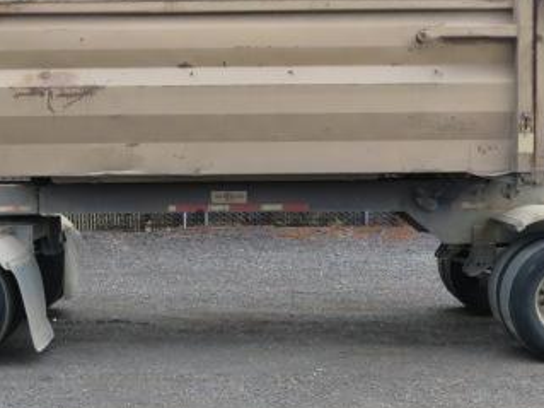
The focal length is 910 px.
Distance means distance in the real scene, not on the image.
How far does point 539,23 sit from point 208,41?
250 centimetres

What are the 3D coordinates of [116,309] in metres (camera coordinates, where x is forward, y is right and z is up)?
(9.09, -1.56, -1.06)

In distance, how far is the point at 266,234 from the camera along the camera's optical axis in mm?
14339

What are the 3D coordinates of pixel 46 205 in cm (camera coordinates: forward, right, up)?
(724, -181, -1)

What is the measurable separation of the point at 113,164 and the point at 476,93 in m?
2.80

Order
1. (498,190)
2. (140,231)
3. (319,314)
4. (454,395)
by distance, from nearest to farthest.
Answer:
(454,395), (498,190), (319,314), (140,231)

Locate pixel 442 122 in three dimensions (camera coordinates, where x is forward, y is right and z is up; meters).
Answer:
(6.91, 1.29, 0.62)

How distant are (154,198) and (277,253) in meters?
5.68

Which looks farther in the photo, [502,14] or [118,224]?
[118,224]

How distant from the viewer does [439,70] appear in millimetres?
6874

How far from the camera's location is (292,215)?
49.0ft

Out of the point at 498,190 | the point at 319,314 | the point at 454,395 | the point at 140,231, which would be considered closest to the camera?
the point at 454,395

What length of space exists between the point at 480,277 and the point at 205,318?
8.52 ft

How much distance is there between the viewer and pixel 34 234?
746 centimetres

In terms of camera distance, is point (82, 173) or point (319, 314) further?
point (319, 314)

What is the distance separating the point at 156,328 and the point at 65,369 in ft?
5.22

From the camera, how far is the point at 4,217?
733 cm

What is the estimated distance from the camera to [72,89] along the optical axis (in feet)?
21.9

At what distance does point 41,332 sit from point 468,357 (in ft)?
10.8

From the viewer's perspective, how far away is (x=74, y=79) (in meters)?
6.69

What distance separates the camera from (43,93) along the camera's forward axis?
21.9ft

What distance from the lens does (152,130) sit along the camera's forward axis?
6.78 m
